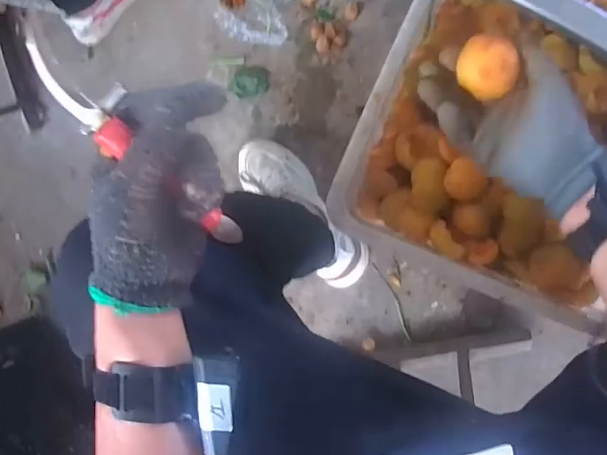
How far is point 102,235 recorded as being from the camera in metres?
0.30

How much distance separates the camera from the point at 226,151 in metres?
0.87

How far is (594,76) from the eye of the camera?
1.781ft

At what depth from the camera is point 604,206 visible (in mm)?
316

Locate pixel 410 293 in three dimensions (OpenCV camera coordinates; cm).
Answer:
(16.6, 10.4, 83.0)

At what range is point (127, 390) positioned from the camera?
31.2cm

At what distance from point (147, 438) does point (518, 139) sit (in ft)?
1.10

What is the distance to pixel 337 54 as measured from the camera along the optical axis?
83.0 centimetres

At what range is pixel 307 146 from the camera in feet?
2.79

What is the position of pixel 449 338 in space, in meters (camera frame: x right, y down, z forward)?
(0.225, 0.177, 0.817)

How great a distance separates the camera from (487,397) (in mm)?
788

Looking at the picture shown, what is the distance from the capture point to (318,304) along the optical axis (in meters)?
0.85

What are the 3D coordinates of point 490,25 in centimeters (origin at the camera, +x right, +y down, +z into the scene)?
(21.5, -23.8, 57.8)
